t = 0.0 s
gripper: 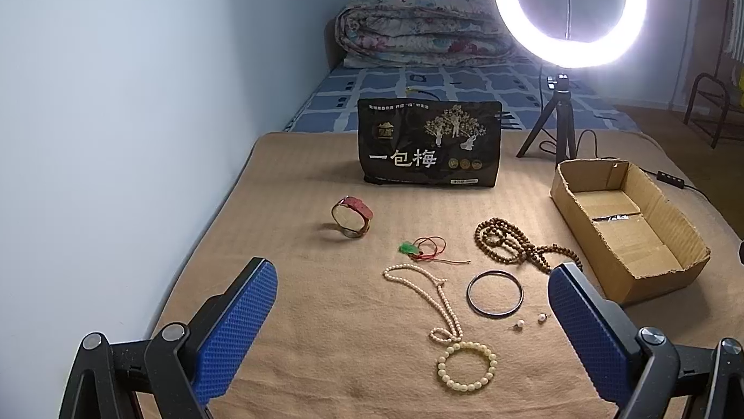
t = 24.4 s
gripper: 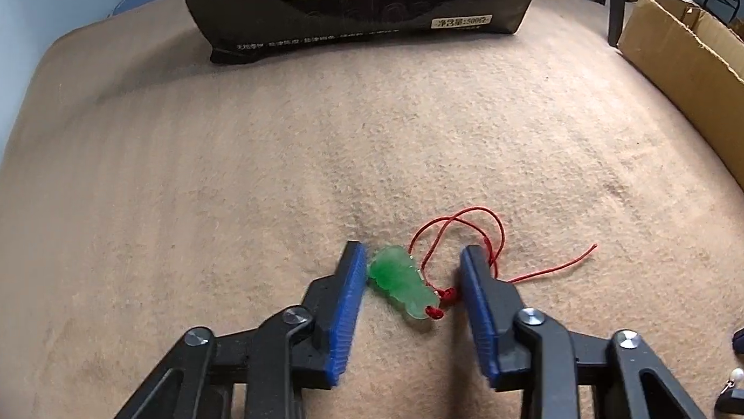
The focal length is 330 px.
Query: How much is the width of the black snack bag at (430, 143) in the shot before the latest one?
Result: 6 in
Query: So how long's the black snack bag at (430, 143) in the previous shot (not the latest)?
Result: 9 in
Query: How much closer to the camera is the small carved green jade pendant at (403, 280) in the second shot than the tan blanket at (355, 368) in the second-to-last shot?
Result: 7 in
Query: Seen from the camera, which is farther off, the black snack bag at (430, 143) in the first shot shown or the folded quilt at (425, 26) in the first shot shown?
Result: the folded quilt
